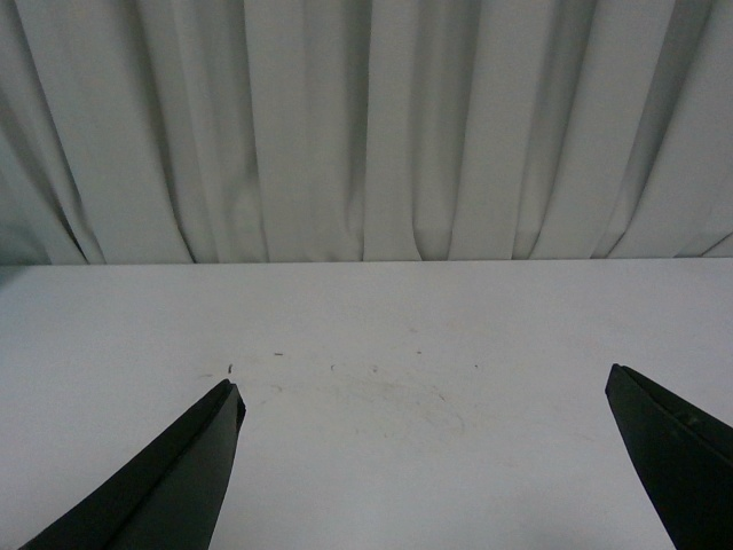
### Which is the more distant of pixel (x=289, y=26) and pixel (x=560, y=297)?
pixel (x=560, y=297)

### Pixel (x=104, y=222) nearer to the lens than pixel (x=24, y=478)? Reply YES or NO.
NO.

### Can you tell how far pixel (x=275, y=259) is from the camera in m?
0.652

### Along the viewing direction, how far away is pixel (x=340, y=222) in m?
0.617

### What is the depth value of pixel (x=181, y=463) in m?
0.075

